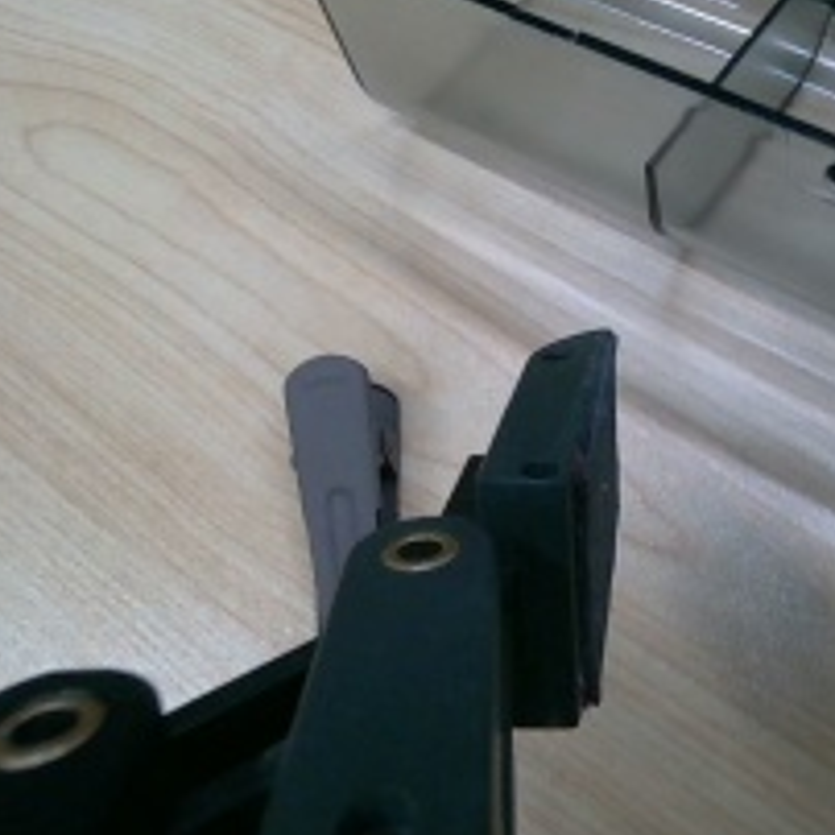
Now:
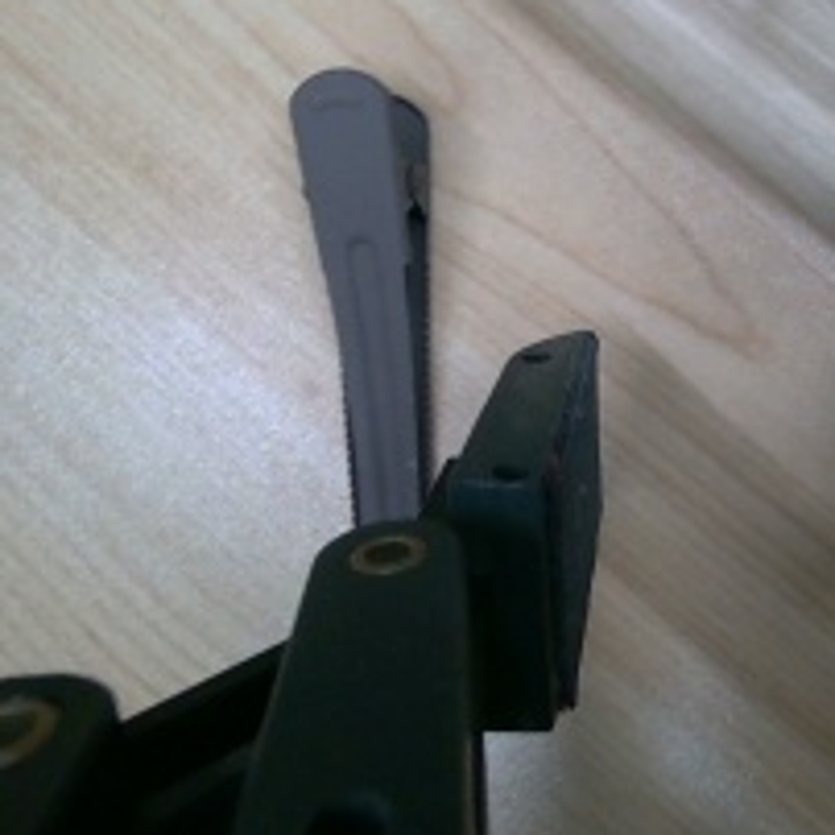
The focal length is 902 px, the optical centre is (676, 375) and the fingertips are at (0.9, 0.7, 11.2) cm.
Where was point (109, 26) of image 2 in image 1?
[137, 357]
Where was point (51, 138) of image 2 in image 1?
[76, 447]
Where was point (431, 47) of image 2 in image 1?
[403, 347]
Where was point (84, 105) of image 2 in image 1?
[109, 418]
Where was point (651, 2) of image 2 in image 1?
[578, 296]
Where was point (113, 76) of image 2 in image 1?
[137, 393]
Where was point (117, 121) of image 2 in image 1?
[135, 428]
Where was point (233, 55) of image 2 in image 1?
[239, 368]
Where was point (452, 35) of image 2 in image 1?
[419, 336]
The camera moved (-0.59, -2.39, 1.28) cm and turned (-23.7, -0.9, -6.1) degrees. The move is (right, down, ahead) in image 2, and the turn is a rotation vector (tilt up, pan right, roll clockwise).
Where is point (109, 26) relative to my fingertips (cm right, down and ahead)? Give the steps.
In image 1: (137, 357)
Lens distortion: small
With the camera's turn undone = (137, 357) rotated by (23.7, 0.9, 6.1) degrees = (122, -106)
Parallax in y = -106 - 26 = -132 px
Pixels from centre = -106 - 375 = -481 px
Depth = (focal length * move down - pixels from centre * move ahead) / parallax = (902 * (-2.39) - (-481) * 1.28) / (-132) = (-2155.78 - (-615.68)) / (-132) = -1540.1 / (-132) = 11.7 cm
Right of the camera = (x - centre x) * depth / focal length = (109 - 676) * 11.7 / 902 = -7.4 cm
Down from the camera = (y - centre y) * depth / focal length = (26 - 375) * 11.7 / 902 = -4.5 cm
Offset = (right, down, depth) - fingertips = (-7.4, -4.5, 11.7) - (0.9, 0.7, 11.2) = (-8.3, -5.2, 0.5) cm
If I closed now, would that point be between the fingertips? no
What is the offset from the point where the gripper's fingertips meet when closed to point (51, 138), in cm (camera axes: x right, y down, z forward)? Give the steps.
In image 1: (76, 447)
Lens distortion: small
With the camera's turn undone = (76, 447) rotated by (23.7, 0.9, 6.1) degrees = (71, -6)
Parallax in y = -6 - 138 = -144 px
Pixels from centre = -6 - 375 = -381 px
Depth = (focal length * move down - pixels from centre * move ahead) / parallax = (902 * (-2.39) - (-381) * 1.28) / (-144) = (-2155.78 - (-487.68)) / (-144) = -1668.1 / (-144) = 11.6 cm
Right of the camera = (x - centre x) * depth / focal length = (51 - 676) * 11.6 / 902 = -8.0 cm
Down from the camera = (y - centre y) * depth / focal length = (138 - 375) * 11.6 / 902 = -3.0 cm
Offset = (right, down, depth) - fingertips = (-8.0, -3.0, 11.6) - (0.9, 0.7, 11.2) = (-8.9, -3.7, 0.4) cm
If I closed now, would that point be between the fingertips? no
